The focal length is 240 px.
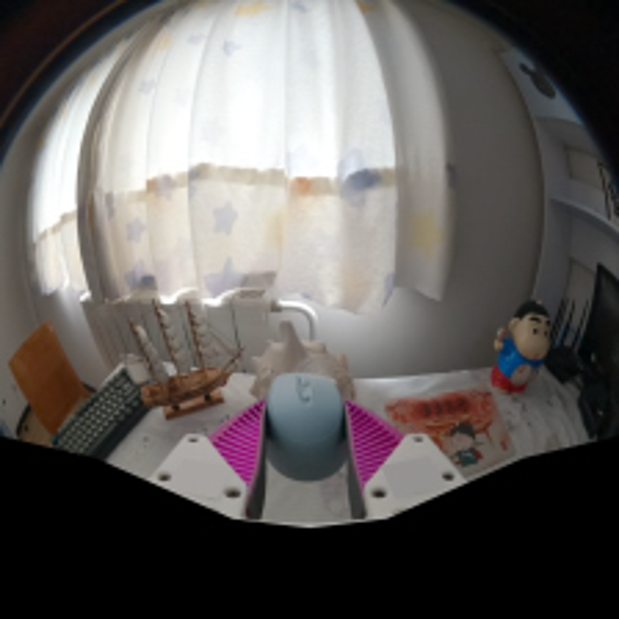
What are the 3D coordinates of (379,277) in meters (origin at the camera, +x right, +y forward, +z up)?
(0.151, 0.504, 0.067)

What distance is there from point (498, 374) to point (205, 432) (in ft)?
2.085

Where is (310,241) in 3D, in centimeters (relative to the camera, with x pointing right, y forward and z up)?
(0.2, 52.5, 14.9)

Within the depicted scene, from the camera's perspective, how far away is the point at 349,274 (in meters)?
0.531

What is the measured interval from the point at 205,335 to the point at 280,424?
11.14 inches

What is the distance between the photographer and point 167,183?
48.8cm

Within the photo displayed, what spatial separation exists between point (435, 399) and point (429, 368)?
377mm

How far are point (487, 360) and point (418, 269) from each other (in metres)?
0.532

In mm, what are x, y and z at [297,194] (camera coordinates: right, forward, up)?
(-27, 477, 243)

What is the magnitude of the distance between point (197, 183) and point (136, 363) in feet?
1.342

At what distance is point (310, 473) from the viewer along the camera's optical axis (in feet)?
0.390

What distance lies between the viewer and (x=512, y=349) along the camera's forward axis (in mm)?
389

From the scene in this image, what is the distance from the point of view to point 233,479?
67mm

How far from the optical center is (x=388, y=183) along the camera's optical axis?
427mm

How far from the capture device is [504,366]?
401mm

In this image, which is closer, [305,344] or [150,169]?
[305,344]

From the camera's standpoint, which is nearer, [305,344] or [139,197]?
[305,344]

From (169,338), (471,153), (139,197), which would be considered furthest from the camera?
(139,197)

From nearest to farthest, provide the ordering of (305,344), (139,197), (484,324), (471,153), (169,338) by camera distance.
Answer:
(169,338) < (305,344) < (471,153) < (139,197) < (484,324)

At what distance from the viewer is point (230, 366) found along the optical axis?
1.400 feet

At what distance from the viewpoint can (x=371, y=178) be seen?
41.9 centimetres

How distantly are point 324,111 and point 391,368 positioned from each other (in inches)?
30.71

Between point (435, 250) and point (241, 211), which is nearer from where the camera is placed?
point (435, 250)
